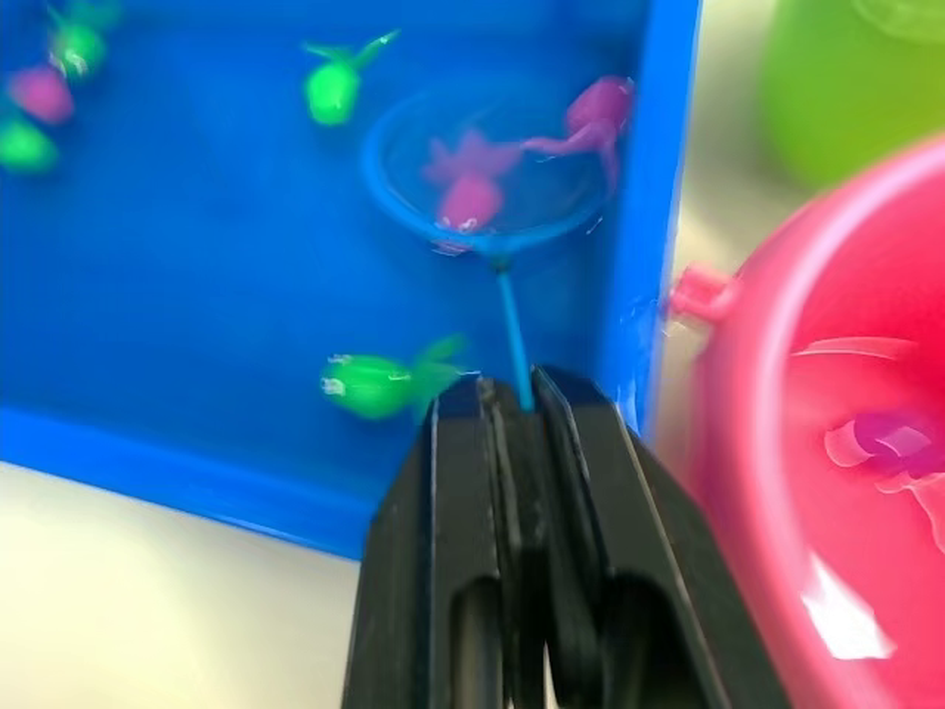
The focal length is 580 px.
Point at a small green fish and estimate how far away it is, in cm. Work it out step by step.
Pixel: (27, 151)
Endpoints: (28, 123), (28, 172)
Size in pixels = 172 - 123 = 49 px
Physical size ≈ 1.9 cm
Distance from the camera = focal length × physical size / size in pixels = 580 × 1.9 / 49 = 22.5 cm
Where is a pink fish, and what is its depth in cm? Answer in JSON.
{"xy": [467, 170], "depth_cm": 18.0}
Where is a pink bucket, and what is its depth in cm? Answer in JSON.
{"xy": [772, 495], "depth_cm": 8.1}
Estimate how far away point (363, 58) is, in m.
0.21
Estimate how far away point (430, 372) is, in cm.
15.4
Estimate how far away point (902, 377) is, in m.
0.16
